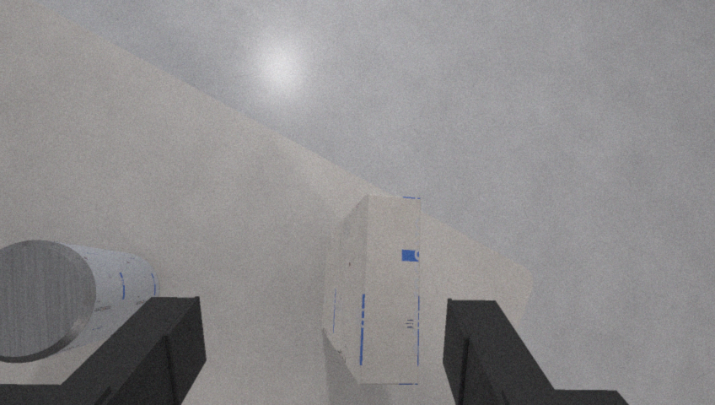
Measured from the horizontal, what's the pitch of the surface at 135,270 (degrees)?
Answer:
90 deg.
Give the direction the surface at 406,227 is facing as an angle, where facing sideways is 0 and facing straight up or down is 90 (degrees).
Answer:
90 deg.
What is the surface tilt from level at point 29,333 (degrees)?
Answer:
0 deg.
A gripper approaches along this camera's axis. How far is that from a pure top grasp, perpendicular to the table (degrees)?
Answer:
15 deg.
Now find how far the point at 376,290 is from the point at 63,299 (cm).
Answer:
17.5 centimetres.
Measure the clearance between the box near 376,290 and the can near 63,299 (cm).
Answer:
14.0 centimetres.
